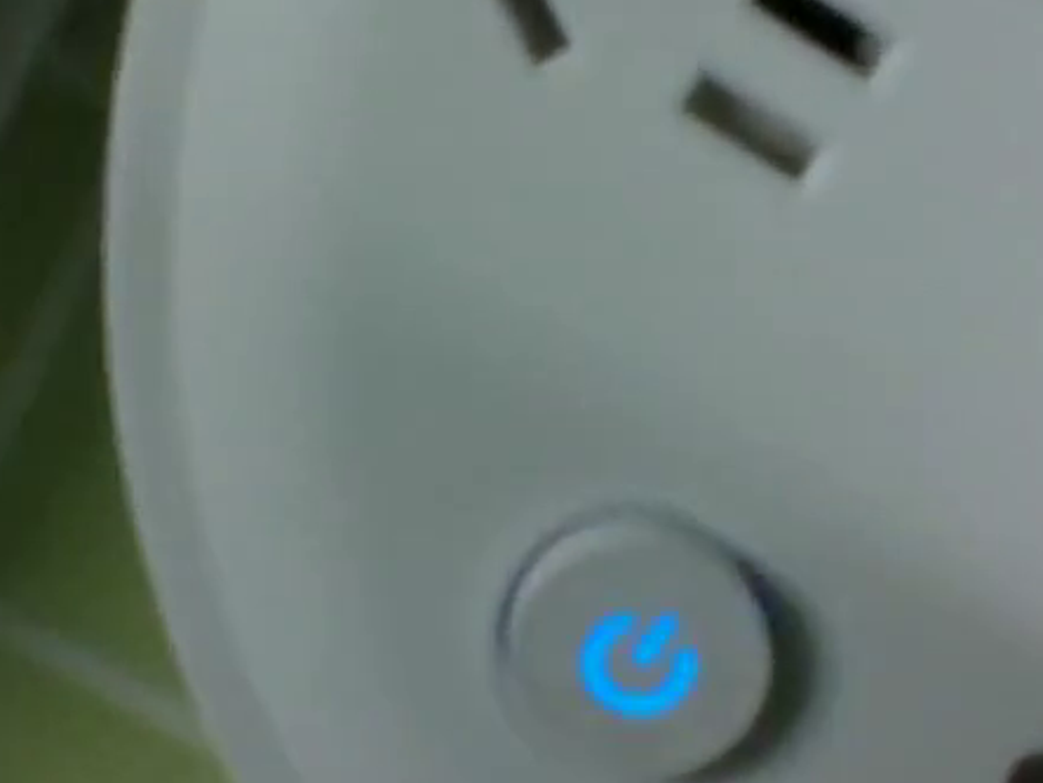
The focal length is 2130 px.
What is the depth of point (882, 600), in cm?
11.9
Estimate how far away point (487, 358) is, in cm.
11.8
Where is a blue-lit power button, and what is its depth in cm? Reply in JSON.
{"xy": [630, 617], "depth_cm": 11.8}
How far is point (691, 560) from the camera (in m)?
0.117
